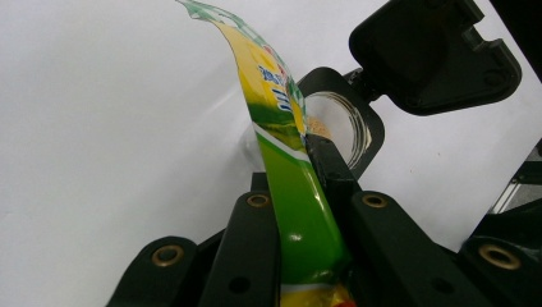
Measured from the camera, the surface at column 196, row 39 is 24 centimetres away.
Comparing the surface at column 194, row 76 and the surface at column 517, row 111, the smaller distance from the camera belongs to the surface at column 194, row 76.
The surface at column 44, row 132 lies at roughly 21 centimetres from the camera.
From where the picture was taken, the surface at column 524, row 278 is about 6 centimetres away.
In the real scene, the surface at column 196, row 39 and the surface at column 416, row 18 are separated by 18 centimetres, point to point.
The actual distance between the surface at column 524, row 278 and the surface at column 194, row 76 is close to 24 centimetres.
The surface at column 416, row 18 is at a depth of 13 centimetres.
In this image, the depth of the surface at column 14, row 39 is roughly 20 centimetres.
